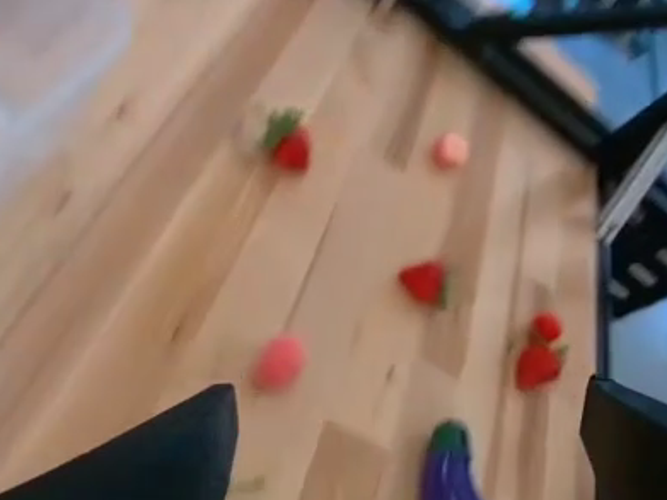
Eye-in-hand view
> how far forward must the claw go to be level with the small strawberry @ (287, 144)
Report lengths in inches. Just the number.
11.3
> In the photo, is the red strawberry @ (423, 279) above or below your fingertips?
above
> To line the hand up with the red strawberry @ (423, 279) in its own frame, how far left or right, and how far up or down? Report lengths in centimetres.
right: 3.7 and down: 5.8
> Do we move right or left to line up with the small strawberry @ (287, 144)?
left
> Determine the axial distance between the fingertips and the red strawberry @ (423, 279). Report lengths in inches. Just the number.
11.0
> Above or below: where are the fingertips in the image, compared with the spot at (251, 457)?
above
